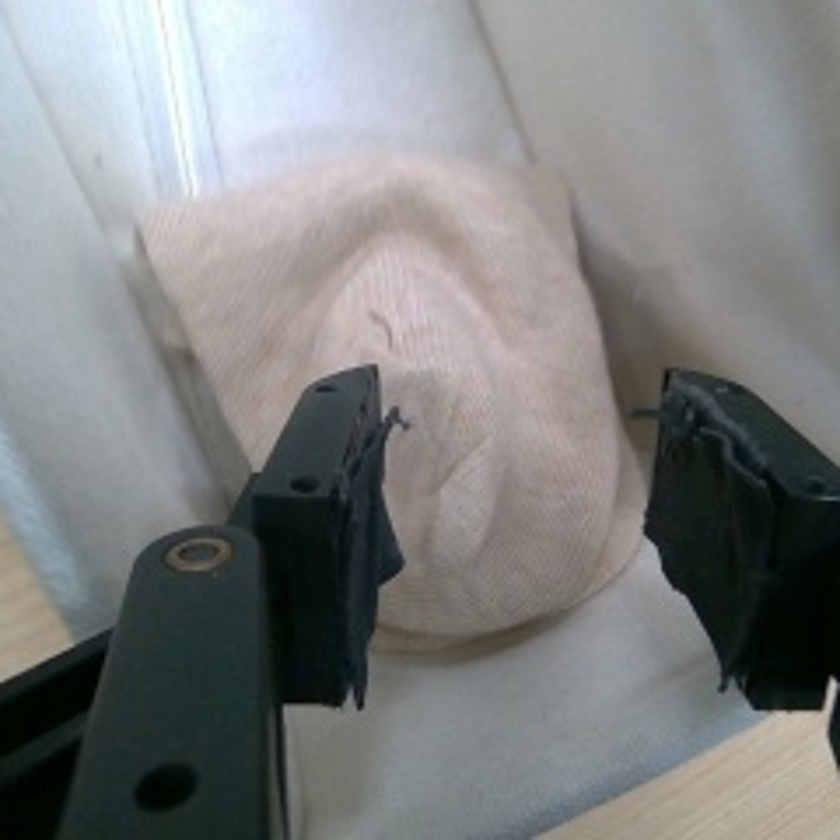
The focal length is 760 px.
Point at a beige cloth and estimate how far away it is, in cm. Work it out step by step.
Position in the image: (390, 264)
Edges: (341, 165), (467, 638)
Size in pixels = √((467 - 341)² + (638 - 165)²) = 489 px
True size ≈ 8.5 cm
Distance from the camera = focal length × true size / size in pixels = 760 × 8.5 / 489 = 13.2 cm
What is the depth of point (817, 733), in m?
0.220
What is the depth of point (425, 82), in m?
0.168
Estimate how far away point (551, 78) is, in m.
0.151
